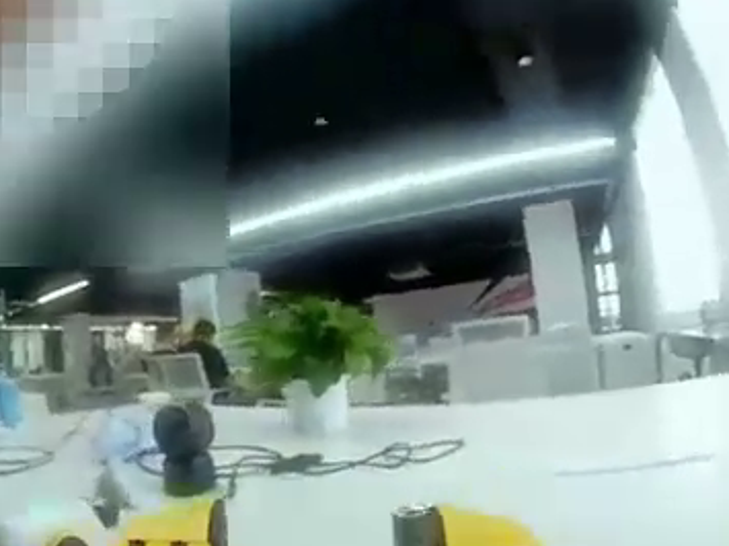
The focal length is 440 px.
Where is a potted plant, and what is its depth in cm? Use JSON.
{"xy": [304, 345], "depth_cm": 91.6}
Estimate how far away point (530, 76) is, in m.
2.639
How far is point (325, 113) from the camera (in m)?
3.020
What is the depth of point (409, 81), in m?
2.703
